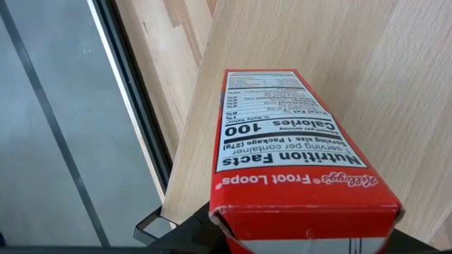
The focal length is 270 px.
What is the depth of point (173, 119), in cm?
37.6
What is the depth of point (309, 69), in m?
0.173
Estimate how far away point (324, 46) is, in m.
0.167
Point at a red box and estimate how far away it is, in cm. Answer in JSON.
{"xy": [306, 211], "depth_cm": 5.7}
